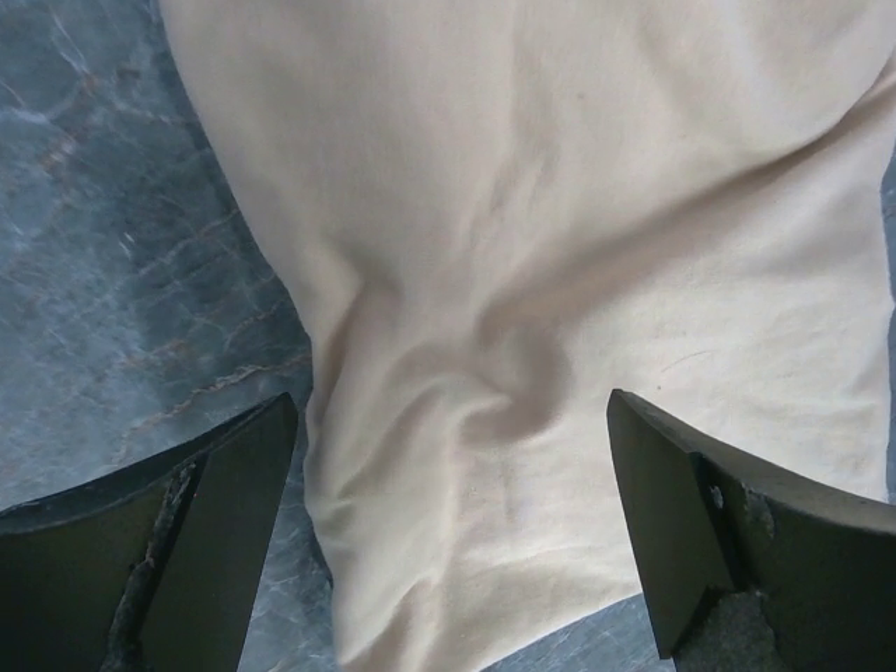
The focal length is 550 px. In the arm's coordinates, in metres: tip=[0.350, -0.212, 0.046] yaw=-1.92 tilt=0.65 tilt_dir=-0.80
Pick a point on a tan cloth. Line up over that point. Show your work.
Tan cloth: pixel (521, 209)
Spot straight below the gripper: (436, 389)
Gap right in the picture ~ 0.024 m
Gap up in the picture ~ 0.051 m
Picture right, in the arm's axes = (cos(yaw), sin(yaw)) = (cos(-1.92), sin(-1.92)) = (-0.342, -0.940)
Picture up, in the arm's axes = (-sin(yaw), cos(yaw)) = (0.940, -0.342)
Move = gap right * picture right + gap up * picture up = 0.024 * (-0.342, -0.940) + 0.051 * (0.940, -0.342) = (0.040, -0.040) m
New position = tip + move = (0.350, -0.212) + (0.040, -0.040) = (0.390, -0.252) m
Length of the move = sqrt(0.040**2 + (-0.040)**2) = 0.057 m
Lined up before the move (within 0.02 m)? 0.057 >= 0.02, so no
